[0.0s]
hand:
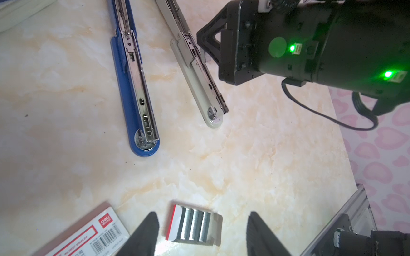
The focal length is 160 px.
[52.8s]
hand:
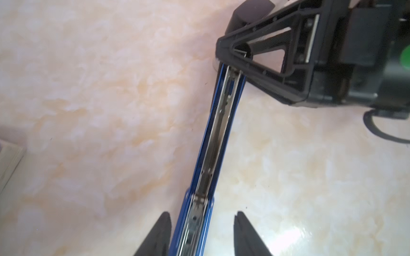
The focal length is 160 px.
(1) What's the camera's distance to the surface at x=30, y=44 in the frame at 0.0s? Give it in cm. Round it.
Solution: About 17 centimetres.
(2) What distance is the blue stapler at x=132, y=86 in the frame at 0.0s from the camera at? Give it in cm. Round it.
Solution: About 19 centimetres.
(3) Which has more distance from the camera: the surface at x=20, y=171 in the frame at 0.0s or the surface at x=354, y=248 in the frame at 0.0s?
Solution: The surface at x=354, y=248 in the frame at 0.0s.
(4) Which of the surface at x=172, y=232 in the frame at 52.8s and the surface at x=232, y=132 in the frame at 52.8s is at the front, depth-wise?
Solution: The surface at x=172, y=232 in the frame at 52.8s.
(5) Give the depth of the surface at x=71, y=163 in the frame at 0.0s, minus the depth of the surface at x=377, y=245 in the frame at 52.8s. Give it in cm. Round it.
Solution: -3 centimetres.
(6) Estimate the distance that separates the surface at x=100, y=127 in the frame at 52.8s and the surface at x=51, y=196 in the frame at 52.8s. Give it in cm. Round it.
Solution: About 8 centimetres.
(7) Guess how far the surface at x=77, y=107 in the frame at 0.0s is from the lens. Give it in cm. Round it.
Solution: About 18 centimetres.
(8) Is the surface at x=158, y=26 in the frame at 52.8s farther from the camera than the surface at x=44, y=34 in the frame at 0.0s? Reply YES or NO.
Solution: YES.
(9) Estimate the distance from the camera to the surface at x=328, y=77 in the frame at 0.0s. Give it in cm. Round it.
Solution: About 12 centimetres.
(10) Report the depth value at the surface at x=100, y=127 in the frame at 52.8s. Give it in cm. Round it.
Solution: About 18 centimetres.
